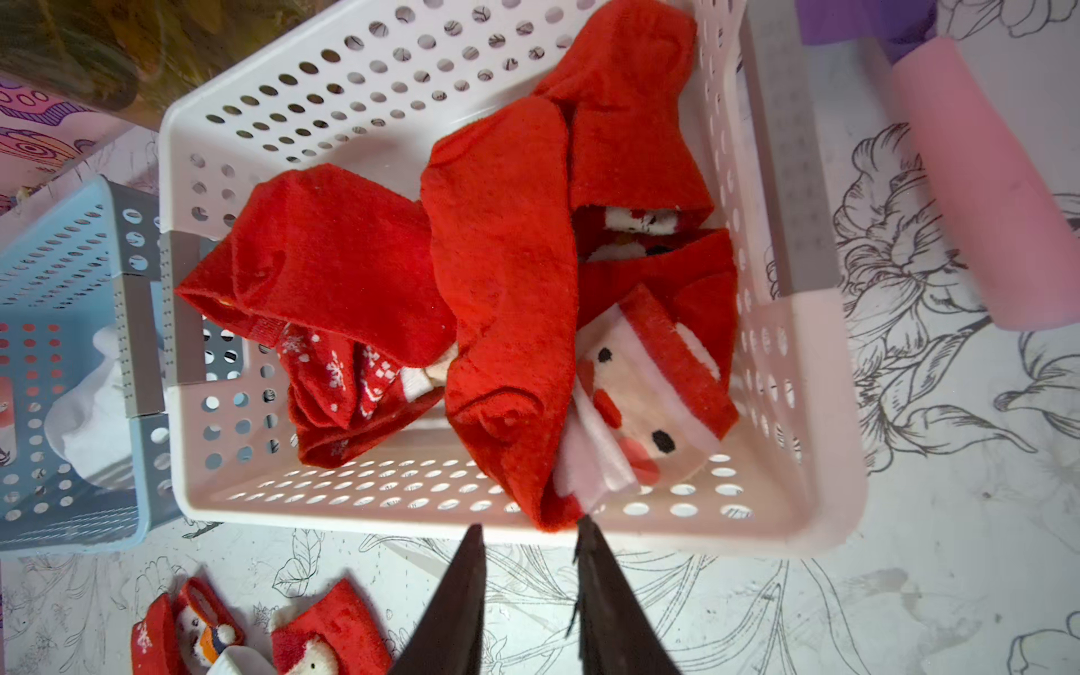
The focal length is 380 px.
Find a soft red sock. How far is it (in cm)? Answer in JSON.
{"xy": [493, 181], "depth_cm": 16.9}
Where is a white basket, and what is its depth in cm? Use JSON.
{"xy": [448, 59], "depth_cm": 19.3}
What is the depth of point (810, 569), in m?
0.168
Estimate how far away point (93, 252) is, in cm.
30.4
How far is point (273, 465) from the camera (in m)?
0.236
